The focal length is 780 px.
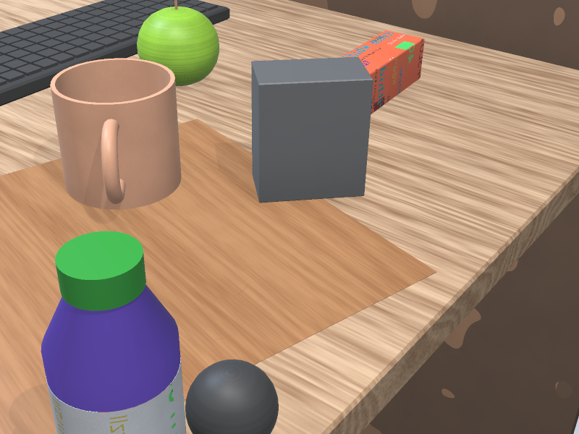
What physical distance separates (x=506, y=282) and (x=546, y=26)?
32.2 centimetres

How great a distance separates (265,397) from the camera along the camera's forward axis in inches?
13.44

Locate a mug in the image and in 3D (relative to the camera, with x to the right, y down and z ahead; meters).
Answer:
[121,122], at (-0.108, -0.061, 0.503)

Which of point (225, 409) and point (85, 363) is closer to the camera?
point (85, 363)

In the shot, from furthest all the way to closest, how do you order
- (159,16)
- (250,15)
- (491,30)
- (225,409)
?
1. (250,15)
2. (491,30)
3. (159,16)
4. (225,409)

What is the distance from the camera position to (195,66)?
691 millimetres

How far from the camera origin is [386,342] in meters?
0.42

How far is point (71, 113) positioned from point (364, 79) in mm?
191

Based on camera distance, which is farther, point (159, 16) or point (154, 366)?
point (159, 16)

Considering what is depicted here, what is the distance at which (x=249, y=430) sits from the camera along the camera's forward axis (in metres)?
0.34

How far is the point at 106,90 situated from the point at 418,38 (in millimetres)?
306

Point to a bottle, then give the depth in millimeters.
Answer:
(111, 343), 270 millimeters

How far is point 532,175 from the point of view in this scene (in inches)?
23.17

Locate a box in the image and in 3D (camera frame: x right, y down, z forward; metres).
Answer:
(310,128), at (0.014, -0.059, 0.521)

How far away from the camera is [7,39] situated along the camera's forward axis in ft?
2.53

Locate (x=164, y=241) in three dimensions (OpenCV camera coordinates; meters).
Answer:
(-0.080, 0.016, 0.503)

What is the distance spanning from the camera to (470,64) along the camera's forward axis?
2.570 feet

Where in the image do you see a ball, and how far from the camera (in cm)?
(231, 400), 33.4 cm

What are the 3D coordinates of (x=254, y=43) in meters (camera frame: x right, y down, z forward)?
(-0.037, -0.183, 0.824)

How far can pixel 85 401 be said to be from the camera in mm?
275

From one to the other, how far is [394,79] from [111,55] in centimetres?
27.7
